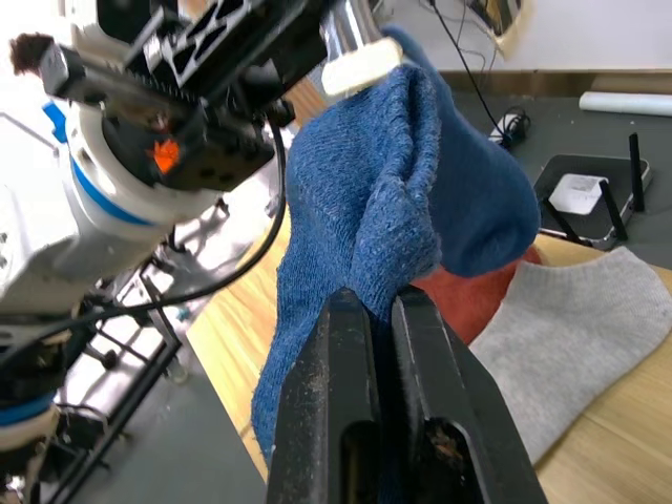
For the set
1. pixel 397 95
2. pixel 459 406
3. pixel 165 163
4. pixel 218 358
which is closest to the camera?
pixel 459 406

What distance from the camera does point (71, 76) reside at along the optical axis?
11.1 centimetres

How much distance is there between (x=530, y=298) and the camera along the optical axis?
296 millimetres

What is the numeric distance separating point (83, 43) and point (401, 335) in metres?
0.169

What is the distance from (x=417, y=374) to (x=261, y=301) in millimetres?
452

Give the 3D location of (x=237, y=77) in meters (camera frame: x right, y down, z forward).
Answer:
(-0.033, -0.058, 0.137)

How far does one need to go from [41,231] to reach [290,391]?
6.87 inches

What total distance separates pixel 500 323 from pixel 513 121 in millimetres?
1052

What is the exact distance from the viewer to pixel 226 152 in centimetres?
14.8

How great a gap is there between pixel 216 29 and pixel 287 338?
9.8 centimetres

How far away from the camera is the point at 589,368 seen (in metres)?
0.250

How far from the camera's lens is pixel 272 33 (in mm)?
125

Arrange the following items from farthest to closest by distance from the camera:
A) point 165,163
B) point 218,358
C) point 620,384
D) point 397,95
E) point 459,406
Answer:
1. point 218,358
2. point 620,384
3. point 165,163
4. point 397,95
5. point 459,406

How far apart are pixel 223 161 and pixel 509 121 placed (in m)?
1.218

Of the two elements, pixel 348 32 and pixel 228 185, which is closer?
pixel 348 32

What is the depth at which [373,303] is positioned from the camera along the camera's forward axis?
8.3 cm

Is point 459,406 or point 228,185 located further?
point 228,185

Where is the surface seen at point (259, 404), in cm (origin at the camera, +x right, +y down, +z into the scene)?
(-2.2, 4.6, 12.0)

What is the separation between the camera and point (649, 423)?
0.222m

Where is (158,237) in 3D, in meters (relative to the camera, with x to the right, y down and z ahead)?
(-0.085, -0.005, 0.195)

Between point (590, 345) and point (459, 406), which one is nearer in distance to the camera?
point (459, 406)

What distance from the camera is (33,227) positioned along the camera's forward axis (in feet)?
0.601

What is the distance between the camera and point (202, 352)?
0.513m
